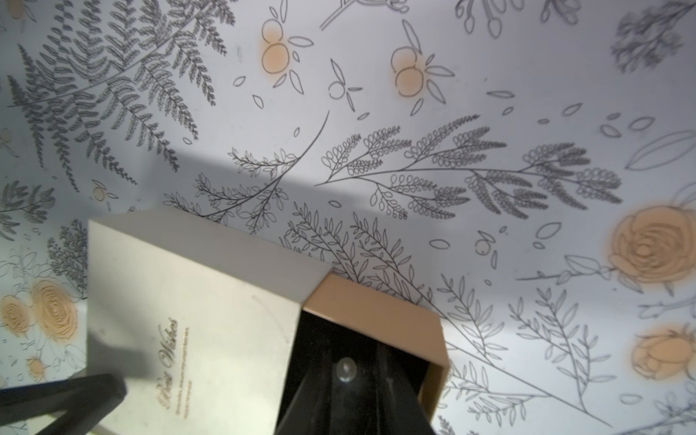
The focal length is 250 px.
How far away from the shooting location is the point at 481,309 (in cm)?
10.4

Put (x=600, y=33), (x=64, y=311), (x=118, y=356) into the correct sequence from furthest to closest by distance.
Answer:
(x=64, y=311), (x=118, y=356), (x=600, y=33)

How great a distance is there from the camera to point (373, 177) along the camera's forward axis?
0.11 m

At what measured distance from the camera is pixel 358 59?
0.325ft

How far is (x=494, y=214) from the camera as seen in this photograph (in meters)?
0.10

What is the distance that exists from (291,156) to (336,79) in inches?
1.40

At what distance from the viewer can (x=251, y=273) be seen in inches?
3.67

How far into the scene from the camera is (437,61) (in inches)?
3.66

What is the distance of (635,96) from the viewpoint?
8.1cm

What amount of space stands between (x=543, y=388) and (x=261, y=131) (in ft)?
0.52

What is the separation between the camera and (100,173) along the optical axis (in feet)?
0.46

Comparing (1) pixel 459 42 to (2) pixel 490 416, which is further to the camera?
(2) pixel 490 416

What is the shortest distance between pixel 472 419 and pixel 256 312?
0.11m

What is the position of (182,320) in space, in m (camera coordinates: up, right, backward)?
(-0.037, -0.063, -0.096)

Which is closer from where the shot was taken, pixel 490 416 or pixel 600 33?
pixel 600 33

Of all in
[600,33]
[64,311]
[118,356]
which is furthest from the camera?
[64,311]

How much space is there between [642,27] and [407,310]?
4.64 inches

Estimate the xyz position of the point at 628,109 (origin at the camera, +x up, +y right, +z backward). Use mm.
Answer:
(34, 94, -82)

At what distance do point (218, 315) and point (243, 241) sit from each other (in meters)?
0.03

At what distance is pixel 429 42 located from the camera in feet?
0.30

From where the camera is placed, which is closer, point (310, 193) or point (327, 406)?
point (327, 406)

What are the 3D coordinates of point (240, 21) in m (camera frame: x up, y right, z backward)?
(0.079, -0.046, -0.108)

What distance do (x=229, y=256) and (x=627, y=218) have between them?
0.484 feet
